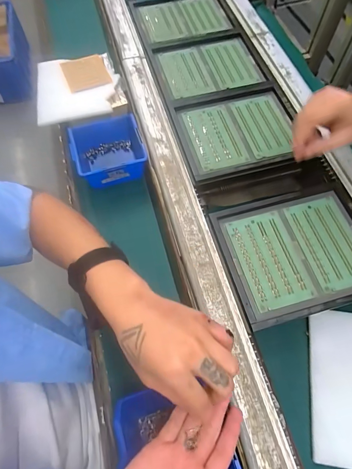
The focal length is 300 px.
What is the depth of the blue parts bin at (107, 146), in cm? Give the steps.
Endpoints: (72, 160), (142, 142)
Real size ~ 13.5 cm
Size in the image = sqrt((142 - 72)**2 + (160 - 142)**2) = 72 px
Depth = focal length * real size / size in the image = 300 * 13.5 / 72 = 56.2 cm
